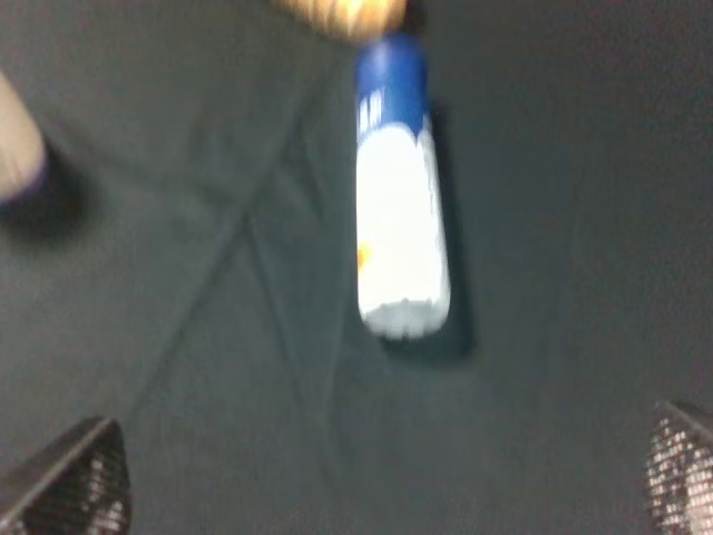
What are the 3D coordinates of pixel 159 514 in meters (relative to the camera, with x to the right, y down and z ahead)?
(-0.096, 0.120, 0.337)

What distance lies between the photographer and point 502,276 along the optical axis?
39.3 centimetres

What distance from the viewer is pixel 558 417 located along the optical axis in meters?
0.347

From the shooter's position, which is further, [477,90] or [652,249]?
[477,90]

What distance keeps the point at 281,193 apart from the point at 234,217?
0.034 metres

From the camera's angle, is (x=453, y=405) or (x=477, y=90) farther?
(x=477, y=90)

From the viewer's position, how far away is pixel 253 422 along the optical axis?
1.174 feet

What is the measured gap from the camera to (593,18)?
1.651 feet

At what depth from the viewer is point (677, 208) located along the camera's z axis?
410 mm

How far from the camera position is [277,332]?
1.264 ft

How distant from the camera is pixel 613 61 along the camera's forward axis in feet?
1.570

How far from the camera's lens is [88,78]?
0.513m

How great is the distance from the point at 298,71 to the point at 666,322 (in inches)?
11.88

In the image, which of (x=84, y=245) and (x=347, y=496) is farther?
(x=84, y=245)

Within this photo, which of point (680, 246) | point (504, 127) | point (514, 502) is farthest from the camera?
point (504, 127)

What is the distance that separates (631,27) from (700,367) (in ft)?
0.882

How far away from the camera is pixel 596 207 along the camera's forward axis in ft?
1.360

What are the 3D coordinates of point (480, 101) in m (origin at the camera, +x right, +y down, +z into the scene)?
(0.088, -0.118, 0.467)

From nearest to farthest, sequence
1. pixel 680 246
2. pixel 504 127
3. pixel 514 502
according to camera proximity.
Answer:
pixel 514 502, pixel 680 246, pixel 504 127

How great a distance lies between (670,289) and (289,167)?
0.245 meters

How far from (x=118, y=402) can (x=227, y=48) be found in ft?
0.936

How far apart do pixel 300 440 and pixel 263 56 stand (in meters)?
0.298

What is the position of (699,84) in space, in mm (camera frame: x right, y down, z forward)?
(236, -128, 463)
